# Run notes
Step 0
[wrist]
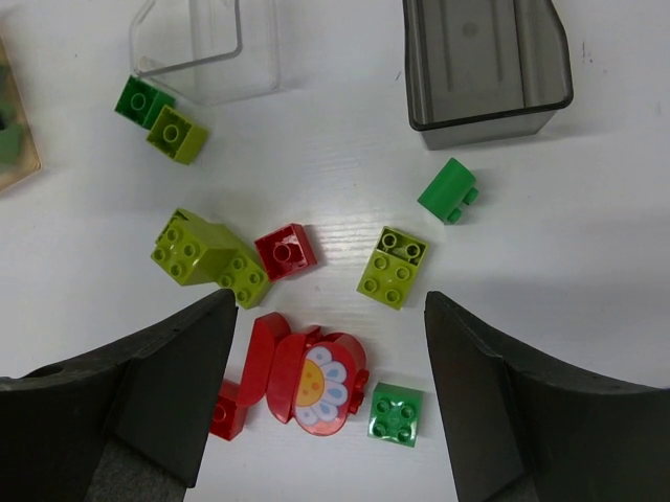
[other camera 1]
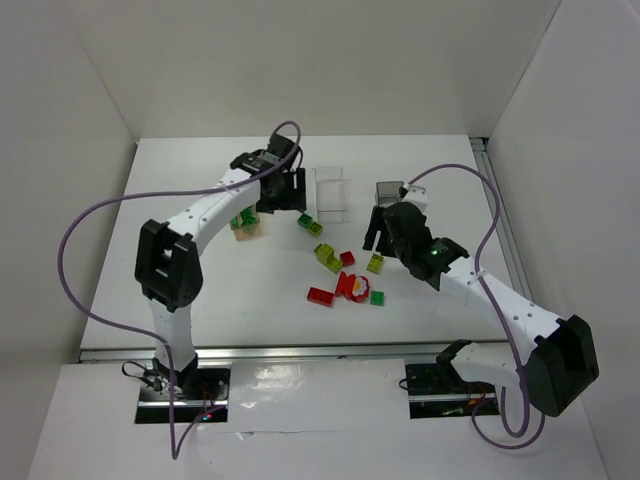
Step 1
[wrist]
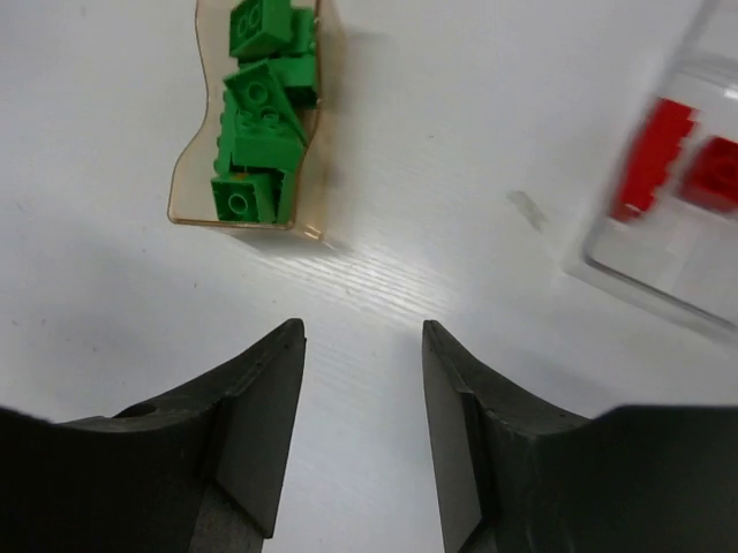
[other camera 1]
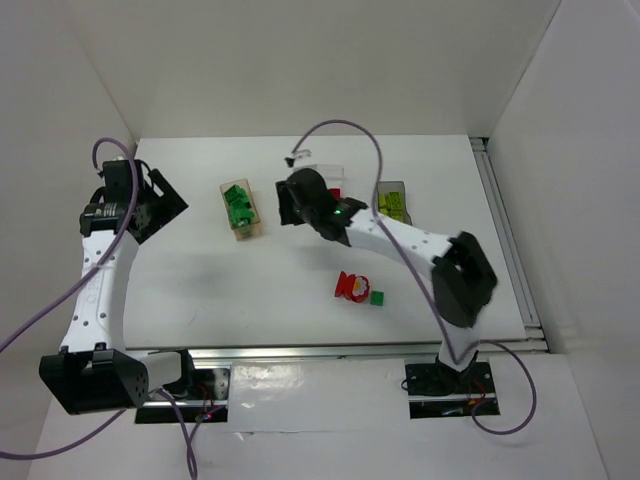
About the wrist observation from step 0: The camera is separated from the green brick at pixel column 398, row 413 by 10.5 in.
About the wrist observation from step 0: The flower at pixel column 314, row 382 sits 10.5 in from the camera.
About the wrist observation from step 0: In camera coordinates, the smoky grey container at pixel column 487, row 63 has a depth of 10.5 in.
